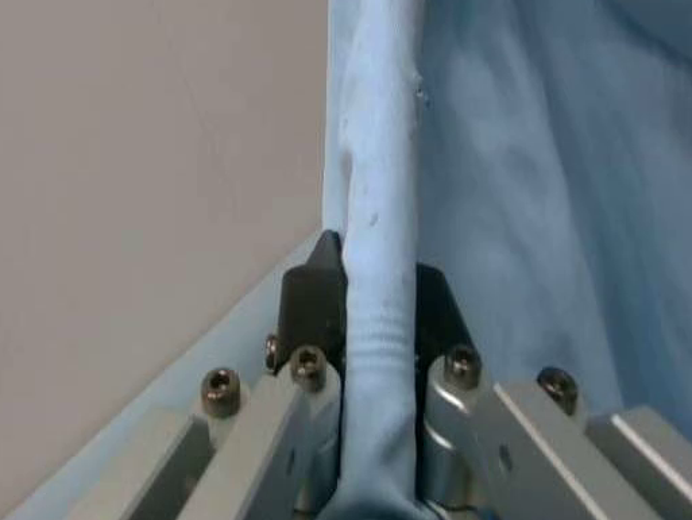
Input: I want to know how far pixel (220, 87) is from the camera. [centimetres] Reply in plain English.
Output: Relative to the camera, pixel (220, 87) sits at a depth of 65.6 centimetres.
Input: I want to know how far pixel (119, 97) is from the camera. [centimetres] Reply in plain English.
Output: Relative to the camera, pixel (119, 97) sits at a depth of 57.9 centimetres.
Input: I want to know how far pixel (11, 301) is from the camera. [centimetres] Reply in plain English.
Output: Relative to the camera, pixel (11, 301) sits at a depth of 51.2 centimetres.
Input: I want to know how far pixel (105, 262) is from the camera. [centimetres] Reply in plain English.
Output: Relative to the camera, pixel (105, 262) sits at a depth of 56.8 centimetres.
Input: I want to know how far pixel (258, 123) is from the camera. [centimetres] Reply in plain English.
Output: Relative to the camera, pixel (258, 123) sits at a depth of 68.7 centimetres.
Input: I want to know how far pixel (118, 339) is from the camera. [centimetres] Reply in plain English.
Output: Relative to the camera, pixel (118, 339) sits at a depth of 57.6 centimetres.
